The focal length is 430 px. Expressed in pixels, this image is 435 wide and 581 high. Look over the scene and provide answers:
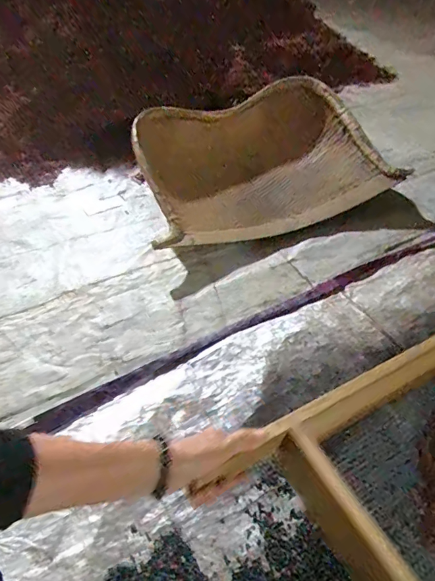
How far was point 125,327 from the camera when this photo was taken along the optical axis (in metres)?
0.907

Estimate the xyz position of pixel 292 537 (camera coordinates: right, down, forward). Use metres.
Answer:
(0.109, 0.355, 0.620)

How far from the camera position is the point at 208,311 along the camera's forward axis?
3.117 ft

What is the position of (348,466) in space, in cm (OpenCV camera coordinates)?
(17.4, 23.2, 56.8)

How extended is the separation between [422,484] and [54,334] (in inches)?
28.21

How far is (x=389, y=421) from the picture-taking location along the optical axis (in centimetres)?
60.9

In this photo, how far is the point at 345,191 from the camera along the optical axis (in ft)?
3.849

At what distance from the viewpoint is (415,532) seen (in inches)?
20.41

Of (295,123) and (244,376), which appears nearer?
(244,376)

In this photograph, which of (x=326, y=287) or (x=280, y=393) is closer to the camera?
(x=280, y=393)

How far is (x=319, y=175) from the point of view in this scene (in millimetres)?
1241

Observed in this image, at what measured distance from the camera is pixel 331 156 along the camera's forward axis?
1.240m

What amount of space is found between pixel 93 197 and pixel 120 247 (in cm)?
24.6

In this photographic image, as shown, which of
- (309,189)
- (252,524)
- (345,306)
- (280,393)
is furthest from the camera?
(309,189)

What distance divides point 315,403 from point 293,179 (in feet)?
2.895

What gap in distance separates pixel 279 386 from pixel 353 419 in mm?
217

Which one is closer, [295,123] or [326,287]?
[326,287]

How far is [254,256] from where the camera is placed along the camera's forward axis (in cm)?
108.5

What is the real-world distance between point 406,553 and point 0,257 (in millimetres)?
1048

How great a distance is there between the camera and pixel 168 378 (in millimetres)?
824

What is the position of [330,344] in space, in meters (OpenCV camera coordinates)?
(0.227, 0.109, 0.864)

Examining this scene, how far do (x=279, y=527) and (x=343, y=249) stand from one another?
0.683 meters

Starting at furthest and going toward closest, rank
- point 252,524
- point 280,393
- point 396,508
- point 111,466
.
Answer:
point 280,393 → point 252,524 → point 396,508 → point 111,466
